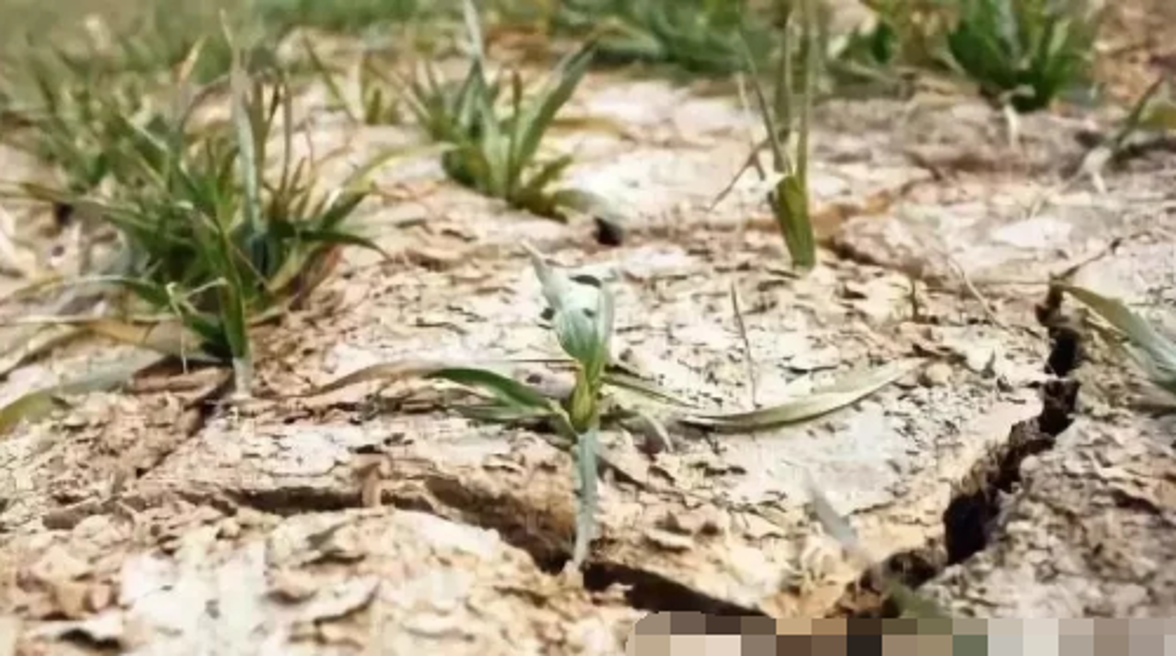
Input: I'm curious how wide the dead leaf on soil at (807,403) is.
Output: 0.6 centimetres
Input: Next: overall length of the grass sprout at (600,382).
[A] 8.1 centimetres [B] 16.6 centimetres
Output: B
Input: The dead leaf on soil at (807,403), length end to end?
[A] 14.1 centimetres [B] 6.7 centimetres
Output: B
